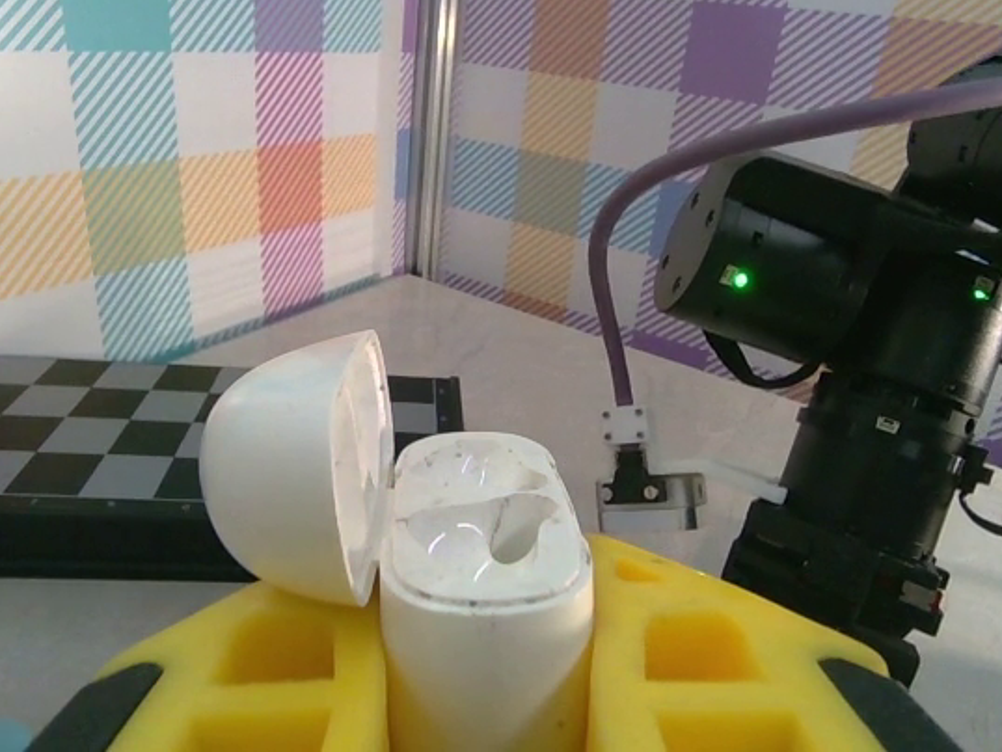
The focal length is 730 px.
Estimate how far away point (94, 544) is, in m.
0.394
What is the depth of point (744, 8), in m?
0.692
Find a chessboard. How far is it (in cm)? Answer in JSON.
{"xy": [41, 464], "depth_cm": 42.0}
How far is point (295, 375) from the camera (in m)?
0.071
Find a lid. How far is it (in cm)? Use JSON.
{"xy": [295, 471], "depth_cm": 6.2}
